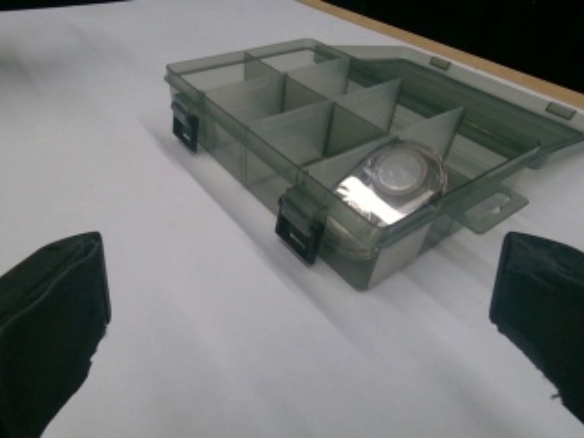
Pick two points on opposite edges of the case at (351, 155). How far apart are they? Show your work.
Real span ~ 20.9 cm
Opposite edges: (170, 85), (509, 216)
Apparent span = sqrt((509 - 170)**2 + (216 - 85)**2) = 363 px
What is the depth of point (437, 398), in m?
0.148
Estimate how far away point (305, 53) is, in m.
0.322
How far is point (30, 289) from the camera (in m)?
0.064
